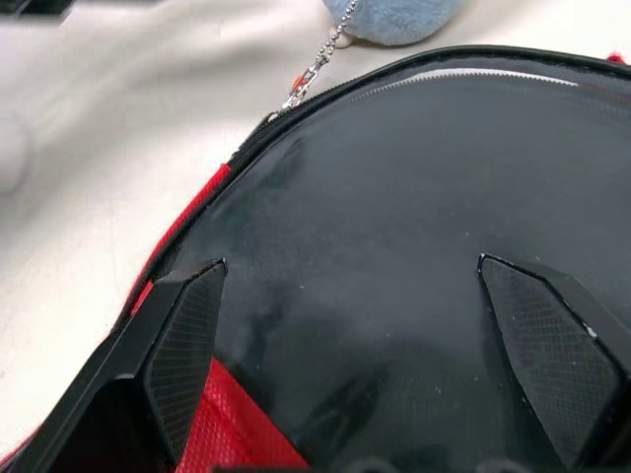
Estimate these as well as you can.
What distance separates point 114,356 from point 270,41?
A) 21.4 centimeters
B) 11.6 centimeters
A)
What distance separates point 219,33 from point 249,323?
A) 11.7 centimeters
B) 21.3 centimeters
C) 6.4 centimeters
B)
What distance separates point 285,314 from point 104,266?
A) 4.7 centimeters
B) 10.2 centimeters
B)
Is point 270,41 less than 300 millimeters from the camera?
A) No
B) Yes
B)
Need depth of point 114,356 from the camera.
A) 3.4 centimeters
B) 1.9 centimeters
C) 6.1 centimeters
C)
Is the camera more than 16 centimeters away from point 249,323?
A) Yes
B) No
B)
